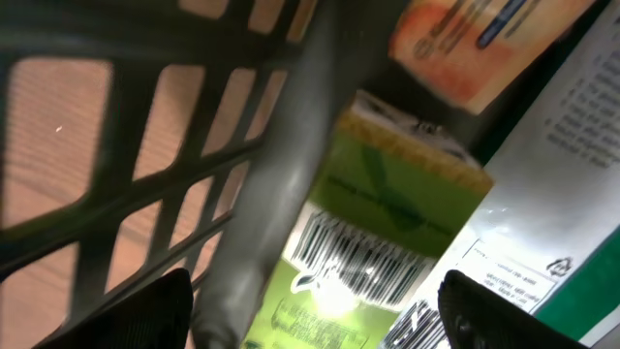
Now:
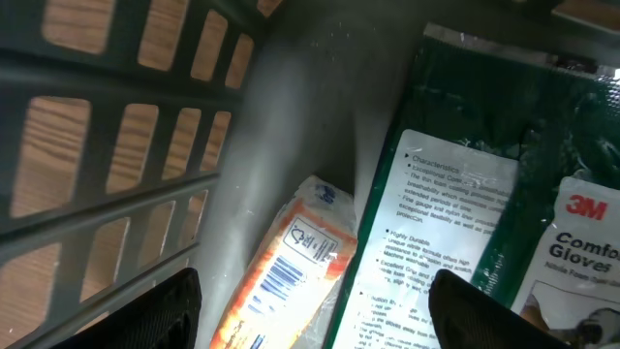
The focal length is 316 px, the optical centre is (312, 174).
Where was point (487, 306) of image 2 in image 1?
on the gripper
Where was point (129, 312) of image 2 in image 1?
on the gripper
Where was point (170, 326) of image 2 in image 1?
on the gripper
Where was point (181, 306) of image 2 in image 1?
on the gripper
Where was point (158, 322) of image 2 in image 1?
on the gripper
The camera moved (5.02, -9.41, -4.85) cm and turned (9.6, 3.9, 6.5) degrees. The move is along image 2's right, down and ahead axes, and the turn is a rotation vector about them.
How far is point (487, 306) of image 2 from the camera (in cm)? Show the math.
Match in image 1: it moves with the camera, so can't triangulate
Depth ~ 6.9 cm
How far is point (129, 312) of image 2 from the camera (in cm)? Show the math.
Match in image 1: it moves with the camera, so can't triangulate
Depth ~ 6.5 cm
